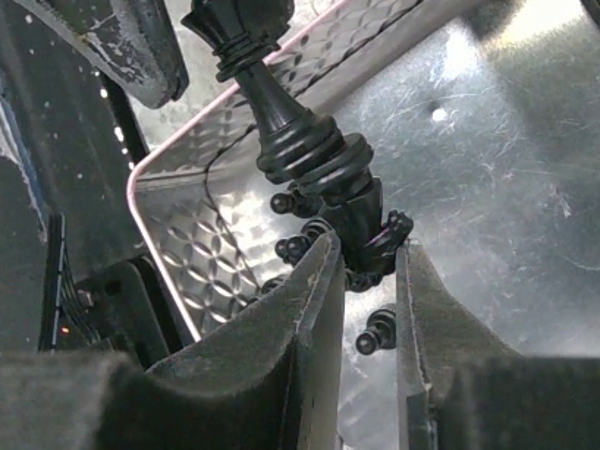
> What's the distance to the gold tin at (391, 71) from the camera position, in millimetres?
I don't see a gold tin.
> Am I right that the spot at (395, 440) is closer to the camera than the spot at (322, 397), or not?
No.
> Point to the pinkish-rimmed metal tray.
(525, 194)
